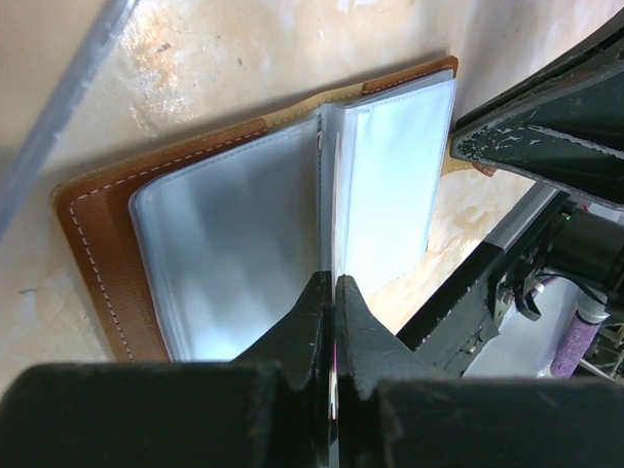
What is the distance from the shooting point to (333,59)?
143 mm

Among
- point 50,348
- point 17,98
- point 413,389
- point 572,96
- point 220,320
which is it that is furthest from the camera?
point 572,96

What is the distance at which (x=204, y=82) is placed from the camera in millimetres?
116

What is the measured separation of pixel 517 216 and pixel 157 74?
306mm

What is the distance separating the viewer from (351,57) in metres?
0.15

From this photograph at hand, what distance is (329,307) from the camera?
0.370 ft

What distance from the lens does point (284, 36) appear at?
0.13 metres

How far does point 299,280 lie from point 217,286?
37 mm

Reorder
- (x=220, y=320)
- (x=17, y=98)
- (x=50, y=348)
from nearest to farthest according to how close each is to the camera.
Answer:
1. (x=17, y=98)
2. (x=50, y=348)
3. (x=220, y=320)

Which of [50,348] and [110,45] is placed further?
[50,348]

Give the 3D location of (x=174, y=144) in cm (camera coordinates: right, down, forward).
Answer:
(-3.6, -2.3, 11.7)

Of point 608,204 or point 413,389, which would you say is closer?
point 413,389

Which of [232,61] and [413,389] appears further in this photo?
[232,61]

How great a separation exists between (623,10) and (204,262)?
183 millimetres

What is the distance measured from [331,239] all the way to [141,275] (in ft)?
0.23

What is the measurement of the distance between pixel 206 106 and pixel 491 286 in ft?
0.99

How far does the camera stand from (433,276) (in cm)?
27.6

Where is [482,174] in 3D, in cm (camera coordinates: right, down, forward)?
(10.3, -3.6, 26.3)

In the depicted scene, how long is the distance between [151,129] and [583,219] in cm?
37.6

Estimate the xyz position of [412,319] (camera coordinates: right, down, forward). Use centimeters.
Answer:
(7.0, 5.9, 30.6)

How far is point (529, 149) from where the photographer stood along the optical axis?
191 millimetres

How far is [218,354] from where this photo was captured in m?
0.15

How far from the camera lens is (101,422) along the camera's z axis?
0.03 metres
